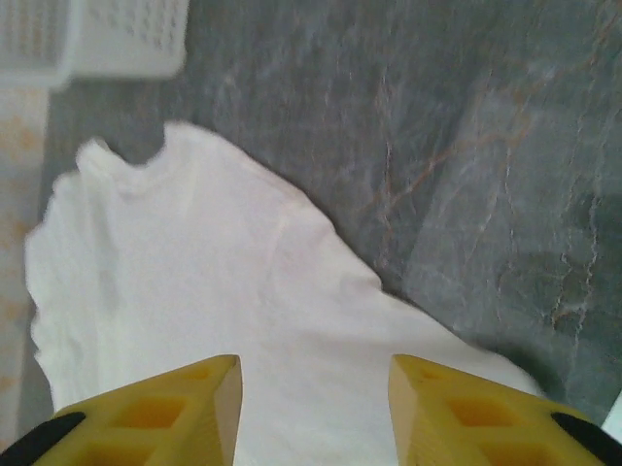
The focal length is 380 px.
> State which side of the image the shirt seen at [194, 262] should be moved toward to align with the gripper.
right
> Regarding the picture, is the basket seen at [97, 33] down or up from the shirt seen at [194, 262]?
up
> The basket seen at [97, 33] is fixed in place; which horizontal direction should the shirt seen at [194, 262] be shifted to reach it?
left
